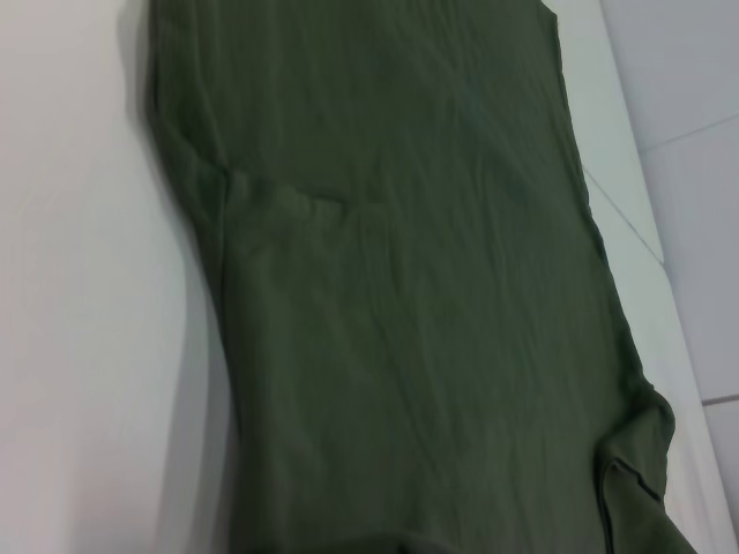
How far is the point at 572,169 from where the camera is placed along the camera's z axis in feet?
2.134

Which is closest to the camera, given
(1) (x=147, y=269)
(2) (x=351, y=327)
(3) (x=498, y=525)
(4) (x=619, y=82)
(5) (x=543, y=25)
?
(1) (x=147, y=269)

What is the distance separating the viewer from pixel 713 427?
2.992ft

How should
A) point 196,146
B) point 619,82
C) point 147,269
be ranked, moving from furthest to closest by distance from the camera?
point 619,82 → point 196,146 → point 147,269

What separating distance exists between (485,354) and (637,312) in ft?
1.435

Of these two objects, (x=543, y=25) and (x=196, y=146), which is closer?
(x=196, y=146)

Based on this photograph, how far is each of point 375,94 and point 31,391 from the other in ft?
0.788

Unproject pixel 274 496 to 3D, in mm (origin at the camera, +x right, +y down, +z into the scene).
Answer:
(-25, 63, 205)

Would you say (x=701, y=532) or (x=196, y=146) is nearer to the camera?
(x=196, y=146)

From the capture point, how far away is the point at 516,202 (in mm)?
490

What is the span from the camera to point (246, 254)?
0.227 m

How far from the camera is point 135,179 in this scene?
204 millimetres

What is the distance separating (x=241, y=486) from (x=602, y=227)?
595mm

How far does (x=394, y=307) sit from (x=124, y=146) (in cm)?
13.9

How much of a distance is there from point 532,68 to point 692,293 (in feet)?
1.611

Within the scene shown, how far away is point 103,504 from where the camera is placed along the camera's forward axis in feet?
0.547

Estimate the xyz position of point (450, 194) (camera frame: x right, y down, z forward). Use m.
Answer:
(0.050, -0.049, 0.397)

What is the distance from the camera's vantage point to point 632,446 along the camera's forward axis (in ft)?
1.652

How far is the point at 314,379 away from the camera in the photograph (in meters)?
0.238

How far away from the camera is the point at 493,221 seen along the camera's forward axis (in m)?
0.443

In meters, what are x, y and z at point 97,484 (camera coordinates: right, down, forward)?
(-0.062, 0.048, 0.167)

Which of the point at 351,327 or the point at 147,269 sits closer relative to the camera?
the point at 147,269

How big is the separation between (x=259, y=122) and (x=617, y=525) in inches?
14.50
